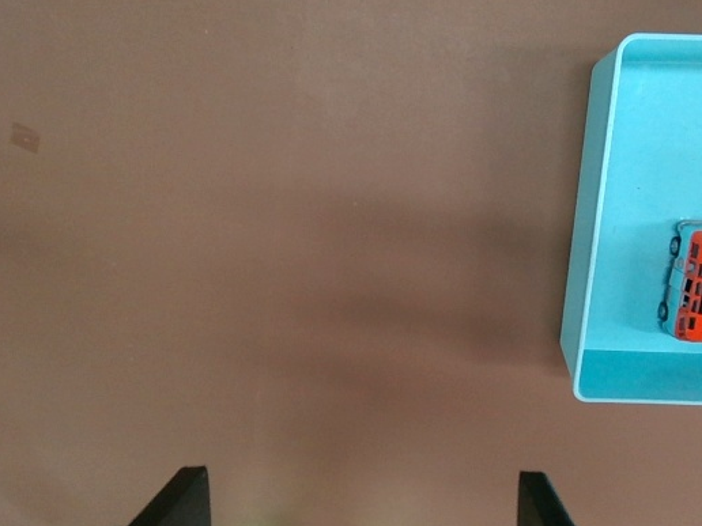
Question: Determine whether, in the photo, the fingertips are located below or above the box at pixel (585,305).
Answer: Below.

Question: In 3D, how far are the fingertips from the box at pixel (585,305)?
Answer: 34.9 cm.

